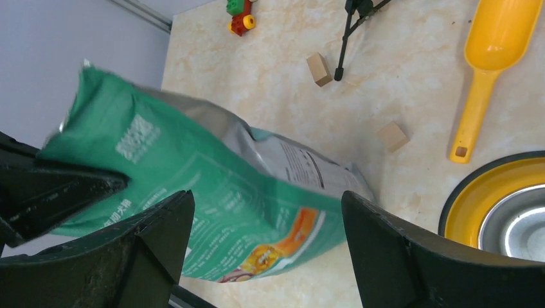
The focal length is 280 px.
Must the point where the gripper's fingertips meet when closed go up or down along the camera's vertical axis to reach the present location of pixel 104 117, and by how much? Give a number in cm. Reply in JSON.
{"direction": "up", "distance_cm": 4.7}

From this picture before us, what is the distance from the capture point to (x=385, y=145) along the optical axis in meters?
0.39

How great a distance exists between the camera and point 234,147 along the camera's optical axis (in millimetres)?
237

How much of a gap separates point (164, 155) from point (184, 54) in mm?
617

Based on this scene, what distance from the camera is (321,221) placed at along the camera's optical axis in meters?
0.30

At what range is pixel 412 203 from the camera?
384 mm

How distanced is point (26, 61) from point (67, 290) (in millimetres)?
766

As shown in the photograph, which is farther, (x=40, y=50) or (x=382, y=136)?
(x=40, y=50)

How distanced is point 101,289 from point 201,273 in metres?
0.26

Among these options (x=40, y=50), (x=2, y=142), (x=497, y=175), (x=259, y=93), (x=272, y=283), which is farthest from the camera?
(x=40, y=50)

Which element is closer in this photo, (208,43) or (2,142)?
(2,142)

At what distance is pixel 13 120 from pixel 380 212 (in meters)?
0.77

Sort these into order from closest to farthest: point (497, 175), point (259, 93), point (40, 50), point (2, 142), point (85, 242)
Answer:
point (85, 242), point (2, 142), point (497, 175), point (259, 93), point (40, 50)

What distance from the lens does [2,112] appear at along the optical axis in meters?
0.57

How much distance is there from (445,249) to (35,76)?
812 millimetres

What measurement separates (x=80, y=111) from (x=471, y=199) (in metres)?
0.41

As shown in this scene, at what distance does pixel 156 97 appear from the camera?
19.6 centimetres

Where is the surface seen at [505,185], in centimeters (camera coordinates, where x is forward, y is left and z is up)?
(29.7, -25.2, -3.2)

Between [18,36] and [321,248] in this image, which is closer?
[321,248]

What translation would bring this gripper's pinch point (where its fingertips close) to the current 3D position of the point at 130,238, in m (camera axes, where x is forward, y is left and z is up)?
(-0.066, 0.039, -0.004)

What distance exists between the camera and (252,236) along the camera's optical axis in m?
0.28

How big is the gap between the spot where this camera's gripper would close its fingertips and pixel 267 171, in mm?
113

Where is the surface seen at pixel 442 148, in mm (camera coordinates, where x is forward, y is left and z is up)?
(372, -229, 10)

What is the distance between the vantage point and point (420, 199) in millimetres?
379

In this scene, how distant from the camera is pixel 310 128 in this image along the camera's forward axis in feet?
1.62

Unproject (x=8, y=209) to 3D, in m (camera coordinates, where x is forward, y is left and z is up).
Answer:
(0.197, 0.190, -0.039)

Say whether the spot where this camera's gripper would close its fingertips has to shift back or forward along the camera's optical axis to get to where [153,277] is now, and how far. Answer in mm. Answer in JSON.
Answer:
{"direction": "back", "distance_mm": 50}
